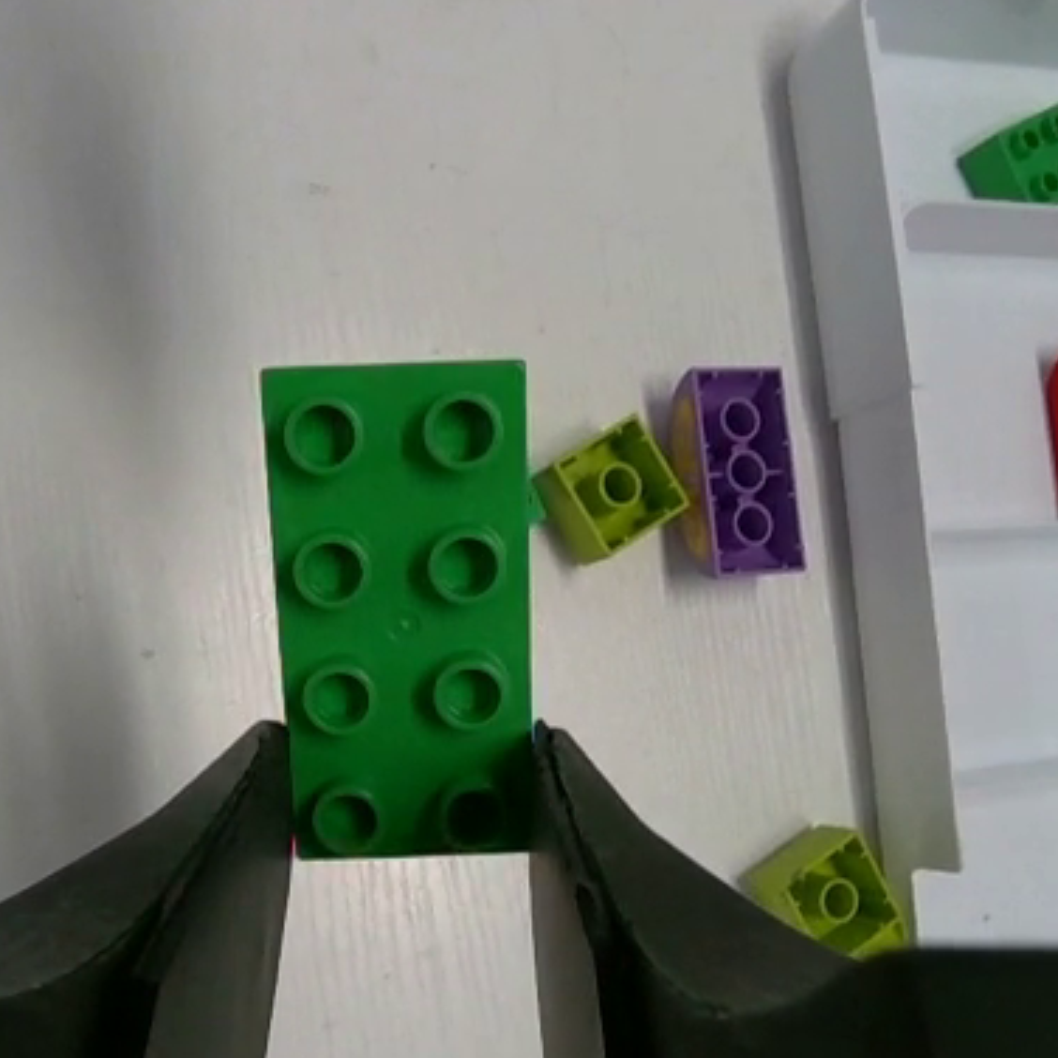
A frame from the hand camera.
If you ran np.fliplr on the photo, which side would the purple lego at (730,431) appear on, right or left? left
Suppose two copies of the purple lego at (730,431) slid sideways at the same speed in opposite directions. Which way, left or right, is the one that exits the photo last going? left
